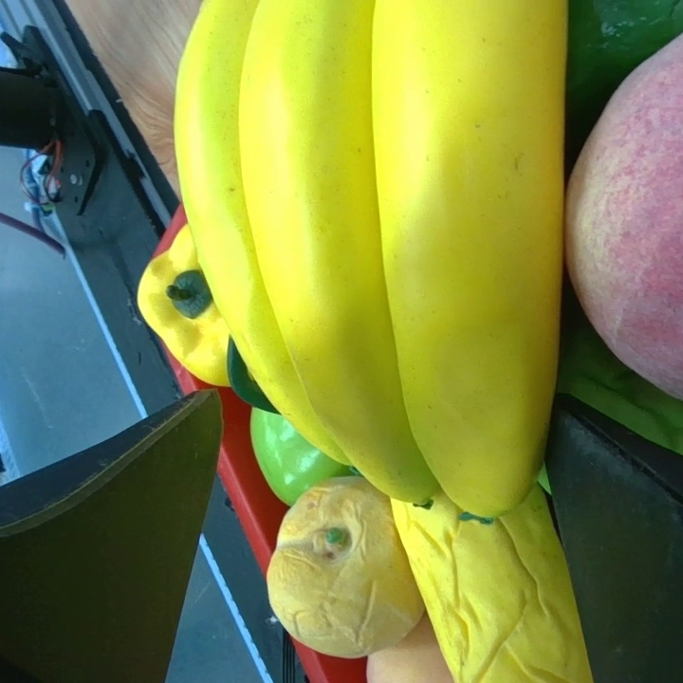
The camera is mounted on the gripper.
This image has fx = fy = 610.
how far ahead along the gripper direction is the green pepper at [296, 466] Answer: 0.035 m.
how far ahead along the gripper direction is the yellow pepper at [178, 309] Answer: 0.100 m.
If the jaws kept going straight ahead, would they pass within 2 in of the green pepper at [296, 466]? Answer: No.
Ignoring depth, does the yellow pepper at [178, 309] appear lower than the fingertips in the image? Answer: No.
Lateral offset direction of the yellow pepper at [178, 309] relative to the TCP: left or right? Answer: Left.
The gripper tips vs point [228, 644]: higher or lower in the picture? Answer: Higher.
